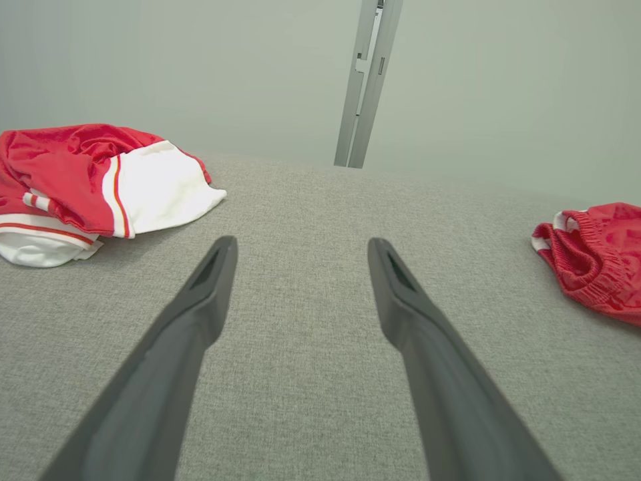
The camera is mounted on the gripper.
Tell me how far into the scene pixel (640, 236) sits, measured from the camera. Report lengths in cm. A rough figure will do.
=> 32cm.
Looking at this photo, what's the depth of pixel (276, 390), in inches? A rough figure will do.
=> 8in.
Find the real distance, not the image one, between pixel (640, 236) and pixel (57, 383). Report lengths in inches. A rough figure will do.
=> 19in.
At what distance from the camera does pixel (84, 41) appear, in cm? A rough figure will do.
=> 64cm.
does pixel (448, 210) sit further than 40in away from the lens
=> No.
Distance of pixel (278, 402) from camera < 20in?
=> Yes.
